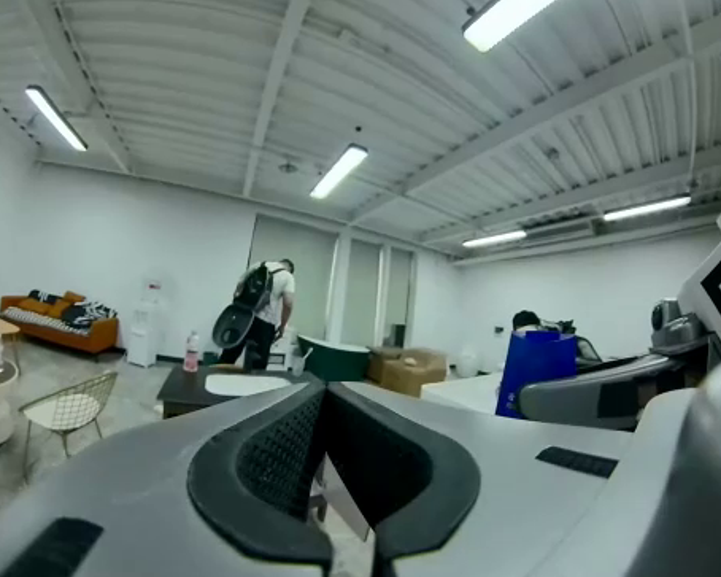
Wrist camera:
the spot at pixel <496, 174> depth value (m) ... 2.60
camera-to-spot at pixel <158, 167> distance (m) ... 2.51
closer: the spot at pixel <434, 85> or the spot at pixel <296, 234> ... spot at pixel <434, 85>
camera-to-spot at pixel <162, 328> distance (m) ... 2.76
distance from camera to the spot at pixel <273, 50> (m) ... 1.14
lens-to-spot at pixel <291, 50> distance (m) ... 1.15
